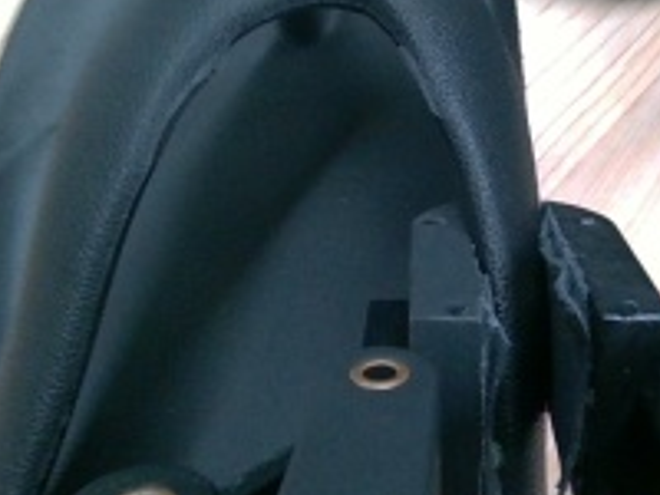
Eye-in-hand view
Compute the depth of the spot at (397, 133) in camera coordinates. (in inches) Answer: 5.3in.
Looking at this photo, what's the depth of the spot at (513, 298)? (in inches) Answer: Around 3.5in.
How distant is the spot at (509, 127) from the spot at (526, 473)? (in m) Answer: Looks like 0.045m.
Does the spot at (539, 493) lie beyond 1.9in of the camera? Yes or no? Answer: Yes
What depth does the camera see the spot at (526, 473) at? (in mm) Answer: 88mm from the camera.
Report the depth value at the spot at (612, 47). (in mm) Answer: Close to 205mm.
